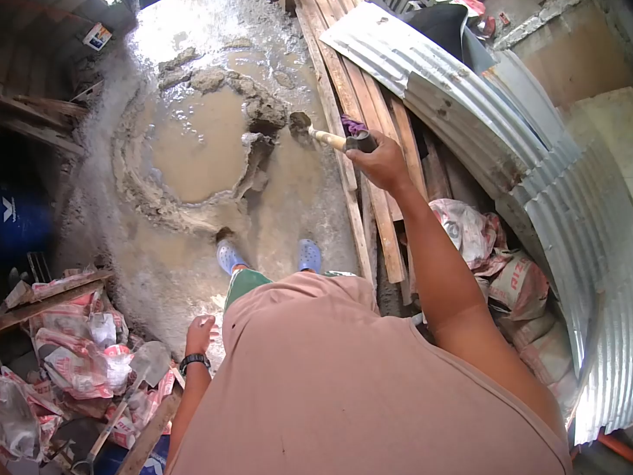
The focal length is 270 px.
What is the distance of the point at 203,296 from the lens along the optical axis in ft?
4.618

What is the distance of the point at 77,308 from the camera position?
100.5 cm

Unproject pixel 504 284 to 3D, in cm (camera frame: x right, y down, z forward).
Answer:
(110.6, 26.4, 126.2)

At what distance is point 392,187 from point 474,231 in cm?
116.0

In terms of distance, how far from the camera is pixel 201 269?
139.2 centimetres

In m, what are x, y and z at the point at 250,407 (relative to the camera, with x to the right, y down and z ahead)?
(-0.062, 0.169, 0.220)

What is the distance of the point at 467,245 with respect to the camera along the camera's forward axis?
1.328 meters

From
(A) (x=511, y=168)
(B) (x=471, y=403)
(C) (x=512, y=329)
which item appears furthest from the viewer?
(C) (x=512, y=329)

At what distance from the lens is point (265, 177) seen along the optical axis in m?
1.407

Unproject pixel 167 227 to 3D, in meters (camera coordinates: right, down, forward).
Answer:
(-0.853, -0.063, 1.364)

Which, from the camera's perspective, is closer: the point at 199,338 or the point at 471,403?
the point at 471,403

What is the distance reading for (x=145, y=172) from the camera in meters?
1.244

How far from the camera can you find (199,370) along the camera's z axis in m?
0.476

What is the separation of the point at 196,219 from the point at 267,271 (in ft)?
1.581

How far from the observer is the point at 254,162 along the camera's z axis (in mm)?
1337

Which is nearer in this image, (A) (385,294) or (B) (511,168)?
(B) (511,168)

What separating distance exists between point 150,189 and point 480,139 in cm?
169.1

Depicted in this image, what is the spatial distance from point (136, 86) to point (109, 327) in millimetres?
1566

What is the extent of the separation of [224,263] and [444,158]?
1.453 m

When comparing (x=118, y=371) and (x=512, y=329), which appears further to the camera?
(x=512, y=329)

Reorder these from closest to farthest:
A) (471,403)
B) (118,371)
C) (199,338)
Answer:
(471,403)
(199,338)
(118,371)

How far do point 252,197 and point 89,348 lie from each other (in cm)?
132.3

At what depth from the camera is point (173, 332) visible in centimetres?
138.3
